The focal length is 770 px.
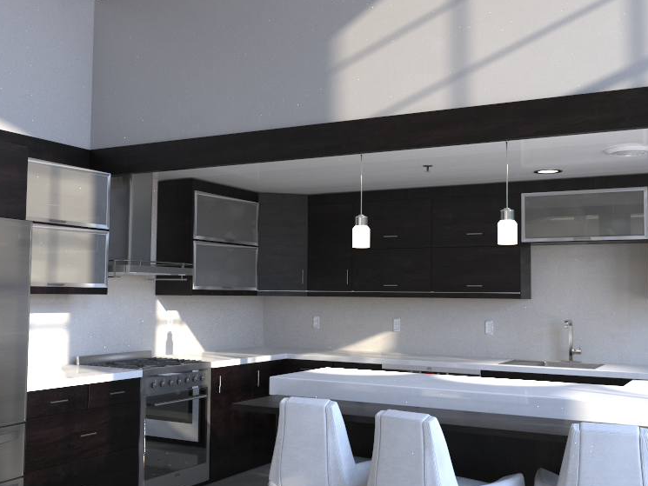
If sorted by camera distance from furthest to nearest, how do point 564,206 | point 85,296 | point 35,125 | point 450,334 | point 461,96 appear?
point 450,334, point 564,206, point 85,296, point 35,125, point 461,96

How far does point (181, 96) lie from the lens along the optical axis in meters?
5.11

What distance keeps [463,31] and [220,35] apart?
164cm

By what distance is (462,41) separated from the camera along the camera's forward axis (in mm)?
4201

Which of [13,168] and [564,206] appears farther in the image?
[564,206]

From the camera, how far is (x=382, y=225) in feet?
21.5

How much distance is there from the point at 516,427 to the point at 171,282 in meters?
3.56

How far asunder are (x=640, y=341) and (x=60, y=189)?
4295mm

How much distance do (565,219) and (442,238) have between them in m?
0.98

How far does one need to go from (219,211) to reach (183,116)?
4.27 feet

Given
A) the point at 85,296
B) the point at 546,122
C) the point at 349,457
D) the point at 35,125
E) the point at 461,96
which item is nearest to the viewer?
the point at 349,457

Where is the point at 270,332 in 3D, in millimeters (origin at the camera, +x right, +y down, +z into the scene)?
(-518, 860, 7397)

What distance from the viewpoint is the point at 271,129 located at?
4.72 metres

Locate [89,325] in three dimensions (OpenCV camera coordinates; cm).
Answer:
(-167, 59, 545)

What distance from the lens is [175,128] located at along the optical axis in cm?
512

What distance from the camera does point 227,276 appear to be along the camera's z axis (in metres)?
6.33

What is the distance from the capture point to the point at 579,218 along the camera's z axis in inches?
227

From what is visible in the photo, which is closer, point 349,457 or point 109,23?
point 349,457

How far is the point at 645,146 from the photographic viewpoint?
4597mm

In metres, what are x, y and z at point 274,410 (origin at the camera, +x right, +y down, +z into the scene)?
(-0.22, 0.76, 3.49)

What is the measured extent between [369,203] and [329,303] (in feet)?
3.56

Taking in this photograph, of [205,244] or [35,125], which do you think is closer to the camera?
[35,125]

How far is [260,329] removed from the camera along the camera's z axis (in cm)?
740
